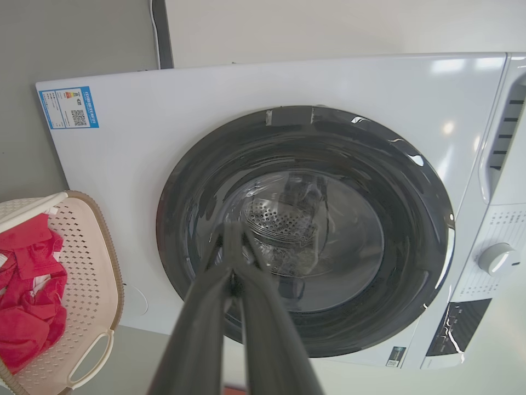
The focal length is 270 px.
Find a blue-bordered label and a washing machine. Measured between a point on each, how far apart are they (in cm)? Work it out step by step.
Blue-bordered label: at (67, 103), depth ≈ 44.7 cm
Washing machine: at (378, 158), depth ≈ 36.4 cm
Gap in the image plane ≈ 49.1 cm
Depth gap = 44.7 − 36.4 = 8.3 cm
Straight-line distance = √(gap in the image plane² + depth gap²) = √(49.1² + 8.3²) = 49.8 cm
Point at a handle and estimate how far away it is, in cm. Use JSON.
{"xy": [103, 361], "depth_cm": 45.5}
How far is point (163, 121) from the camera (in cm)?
43.0
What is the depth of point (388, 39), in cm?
64.8
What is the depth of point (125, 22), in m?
0.68
